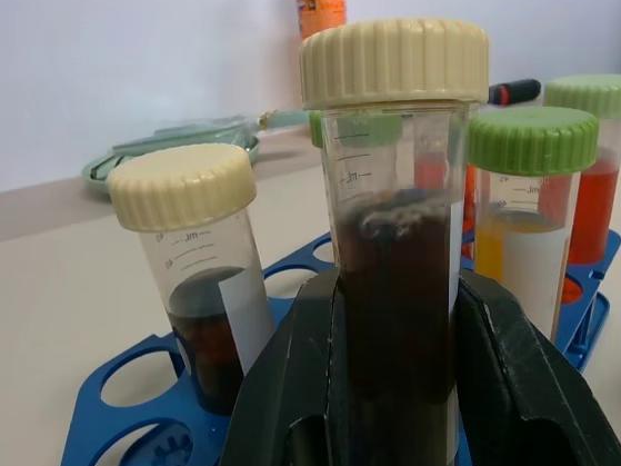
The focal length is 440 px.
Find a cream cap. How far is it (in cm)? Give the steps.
Location: (181, 187)
Endpoints: (114, 202), (251, 171)
Size in the image = sqrt((251 - 114)^2 + (202 - 171)^2) = 140 px
Real size ≈ 3.3 cm
Depth = focal length * real size / size in the image = 440 * 3.3 / 140 = 10.4 cm
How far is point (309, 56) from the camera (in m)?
0.070
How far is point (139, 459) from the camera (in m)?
0.162
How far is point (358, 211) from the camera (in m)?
0.076
